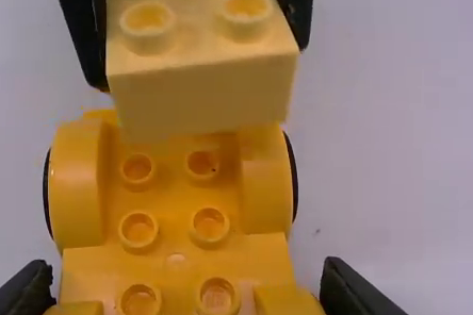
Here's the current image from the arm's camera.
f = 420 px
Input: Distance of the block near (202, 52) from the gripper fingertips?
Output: I'd put it at 5.4 centimetres.
